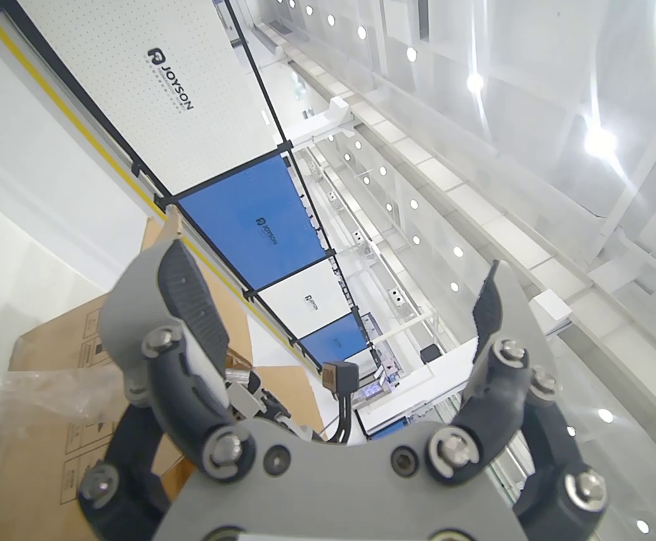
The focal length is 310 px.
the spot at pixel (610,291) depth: 4.06 m.
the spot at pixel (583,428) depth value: 5.00 m.
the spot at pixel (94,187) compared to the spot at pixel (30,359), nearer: The spot at pixel (30,359).
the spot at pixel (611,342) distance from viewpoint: 4.01 m.
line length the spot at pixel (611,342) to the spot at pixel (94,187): 6.05 m.
